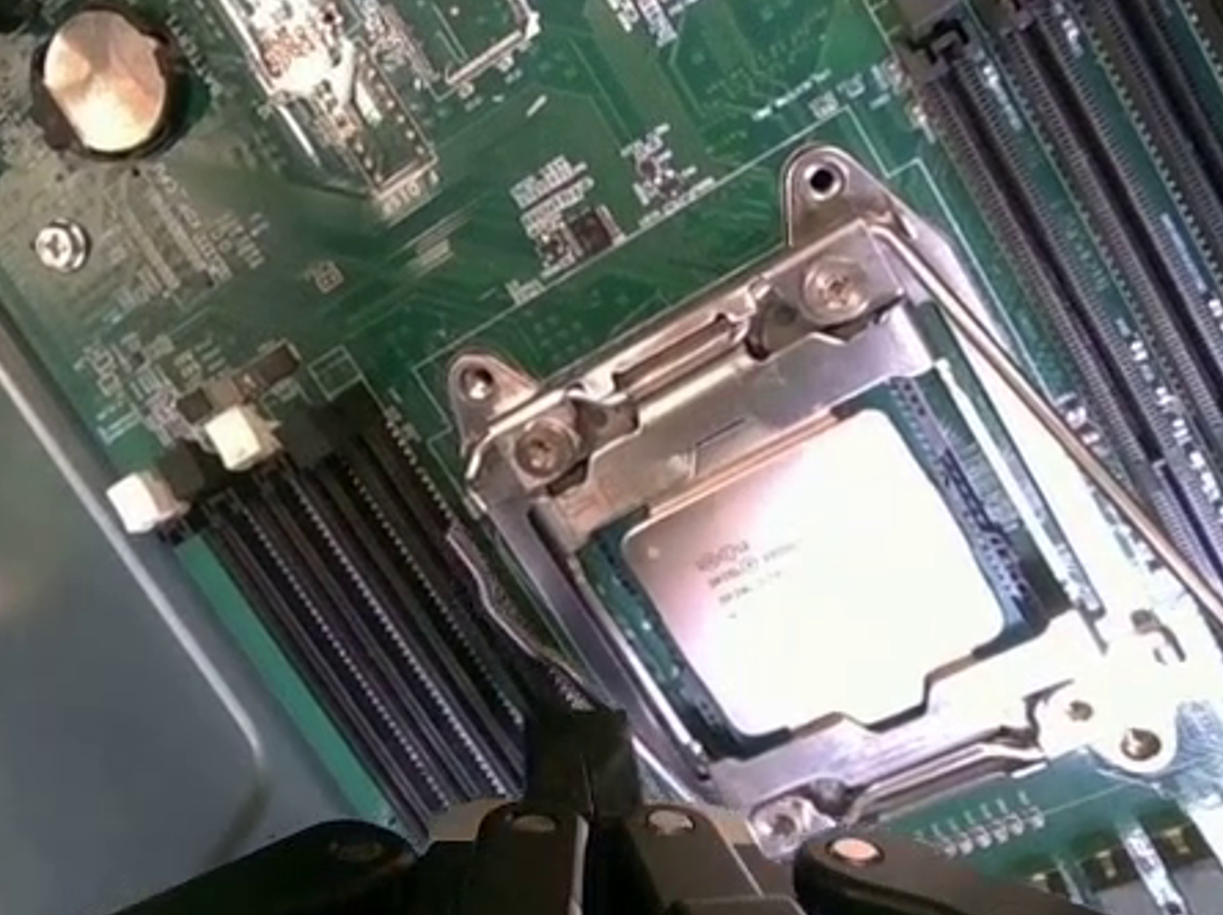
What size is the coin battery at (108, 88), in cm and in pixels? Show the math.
Real size: about 2.1 cm
Edges: (108, 9), (108, 157)
Size in pixels = 157 - 9 = 148 px
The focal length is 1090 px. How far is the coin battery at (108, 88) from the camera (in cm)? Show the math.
Depth = focal length * real size / size in pixels = 1090 * 2.1 / 148 = 15.5 cm
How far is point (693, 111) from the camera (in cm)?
14.5
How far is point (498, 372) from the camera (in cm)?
16.1
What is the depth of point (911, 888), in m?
0.094
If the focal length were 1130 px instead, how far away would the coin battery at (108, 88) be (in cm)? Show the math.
Depth = focal length * real size / size in pixels = 1130 * 2.1 / 148 = 16.0 cm
